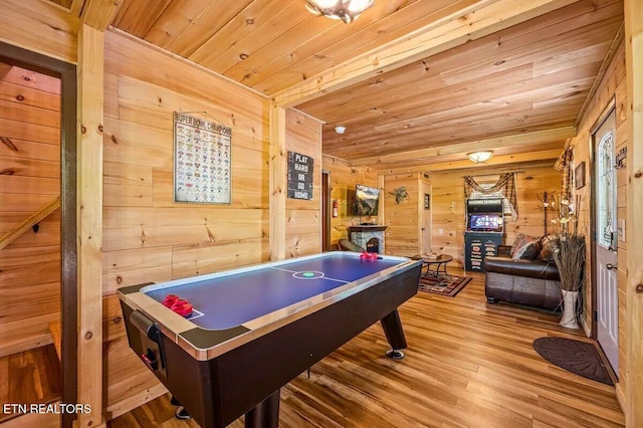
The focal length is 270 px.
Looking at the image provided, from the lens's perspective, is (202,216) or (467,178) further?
(467,178)

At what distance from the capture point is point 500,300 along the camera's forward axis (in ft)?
13.0

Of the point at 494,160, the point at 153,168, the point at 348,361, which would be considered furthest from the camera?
the point at 494,160

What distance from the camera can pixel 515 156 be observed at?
5078 mm

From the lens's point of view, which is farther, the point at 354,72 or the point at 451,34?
the point at 354,72

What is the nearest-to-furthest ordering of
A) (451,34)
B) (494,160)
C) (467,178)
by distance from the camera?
(451,34) < (494,160) < (467,178)

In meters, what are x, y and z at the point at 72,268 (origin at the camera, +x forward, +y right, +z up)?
(1.55, -1.40, -0.31)

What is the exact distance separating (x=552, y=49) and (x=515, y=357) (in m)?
2.49

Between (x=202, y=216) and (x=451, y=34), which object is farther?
(x=202, y=216)

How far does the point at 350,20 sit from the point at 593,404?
2.88m

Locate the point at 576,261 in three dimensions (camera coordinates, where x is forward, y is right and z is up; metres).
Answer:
(3.07, 2.84, -0.53)

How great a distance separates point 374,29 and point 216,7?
934 millimetres

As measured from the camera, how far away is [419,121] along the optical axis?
339cm

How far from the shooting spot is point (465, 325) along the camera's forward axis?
10.4 feet

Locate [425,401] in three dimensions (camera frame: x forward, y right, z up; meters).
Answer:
(1.88, 0.71, -1.28)

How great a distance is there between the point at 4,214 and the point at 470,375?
13.2ft

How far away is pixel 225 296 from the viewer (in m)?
1.44

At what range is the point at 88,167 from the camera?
1.55 metres

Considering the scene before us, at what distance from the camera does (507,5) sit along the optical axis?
56.2 inches

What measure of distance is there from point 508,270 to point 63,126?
4681mm

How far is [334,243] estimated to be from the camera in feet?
17.6

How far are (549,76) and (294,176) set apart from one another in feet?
7.84

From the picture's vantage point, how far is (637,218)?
117 cm
